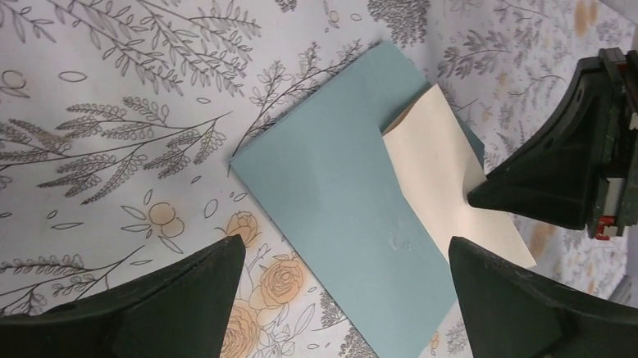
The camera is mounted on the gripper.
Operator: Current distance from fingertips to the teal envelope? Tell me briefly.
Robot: From the fingertips, the distance to the teal envelope comes to 67 millimeters.
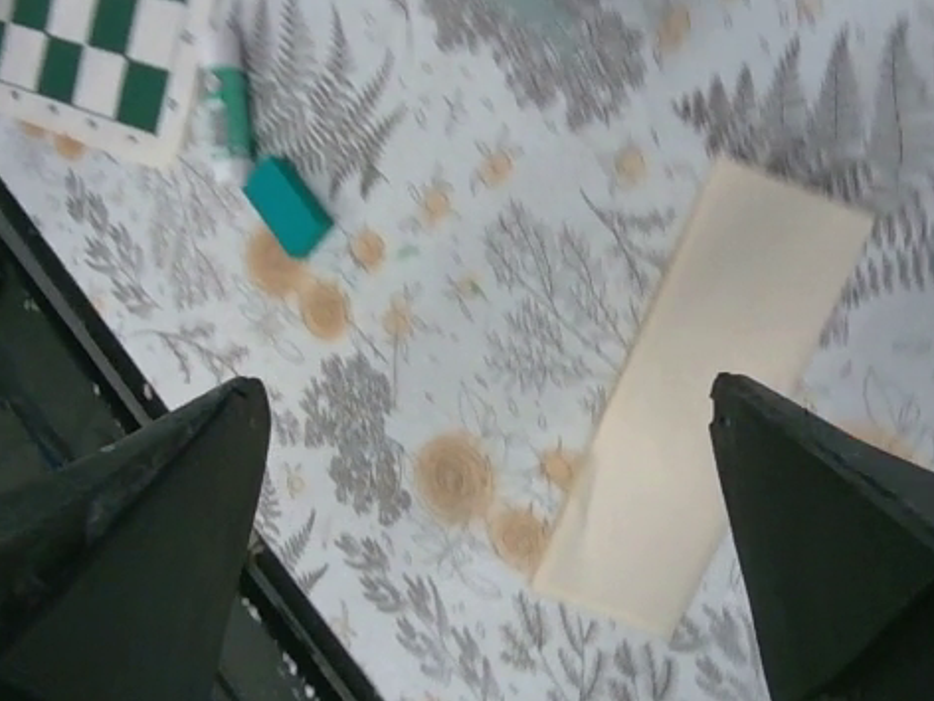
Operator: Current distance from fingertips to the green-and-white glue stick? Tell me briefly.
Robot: From the fingertips, the distance to the green-and-white glue stick comes to 335 millimeters.
